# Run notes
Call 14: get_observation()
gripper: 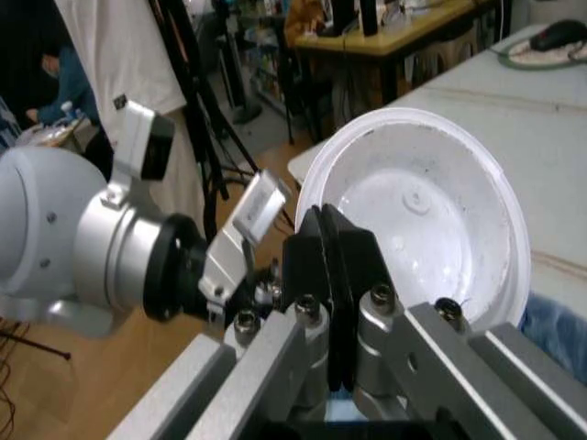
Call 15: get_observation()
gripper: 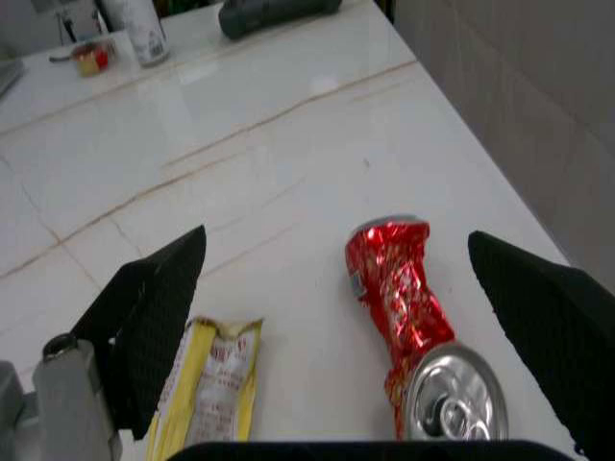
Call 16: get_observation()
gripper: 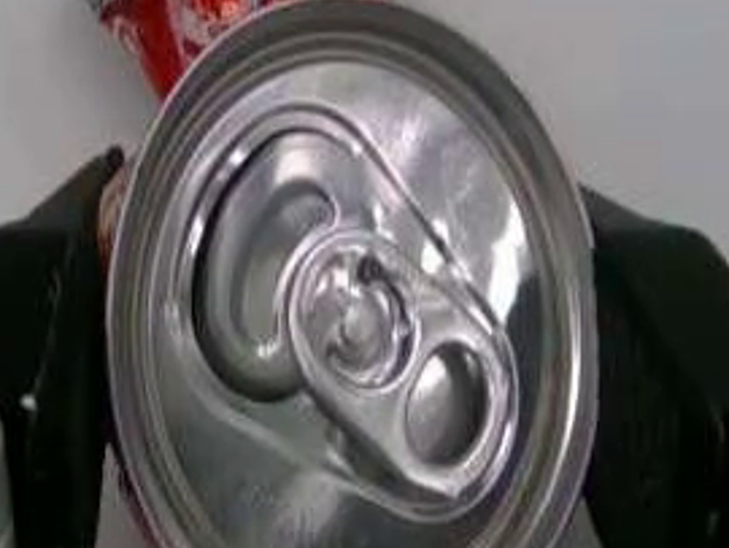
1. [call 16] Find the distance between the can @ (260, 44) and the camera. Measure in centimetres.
10.8 centimetres
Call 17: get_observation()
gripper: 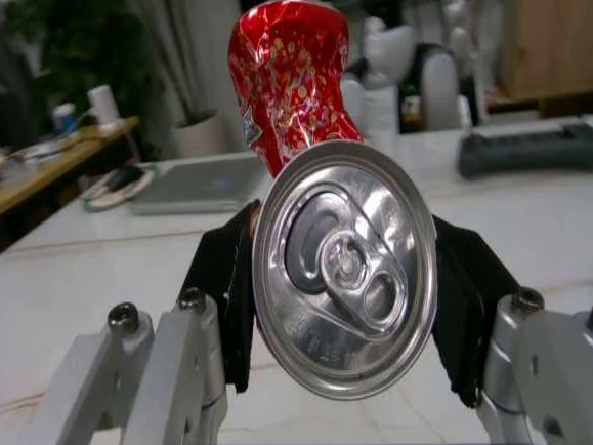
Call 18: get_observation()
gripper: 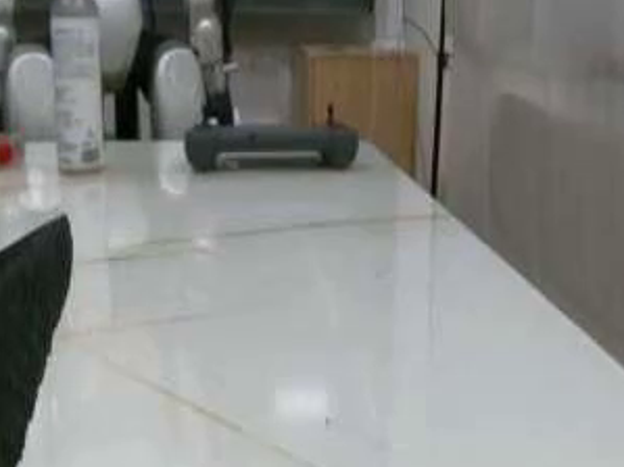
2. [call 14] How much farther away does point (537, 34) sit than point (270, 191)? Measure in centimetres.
47.9 centimetres
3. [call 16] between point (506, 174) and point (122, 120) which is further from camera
point (122, 120)
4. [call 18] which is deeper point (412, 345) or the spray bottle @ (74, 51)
the spray bottle @ (74, 51)
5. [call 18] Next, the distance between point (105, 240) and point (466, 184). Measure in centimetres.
163.4 centimetres
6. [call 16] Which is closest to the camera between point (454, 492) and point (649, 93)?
point (454, 492)
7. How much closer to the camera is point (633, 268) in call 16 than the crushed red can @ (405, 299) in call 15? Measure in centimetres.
8.3 centimetres
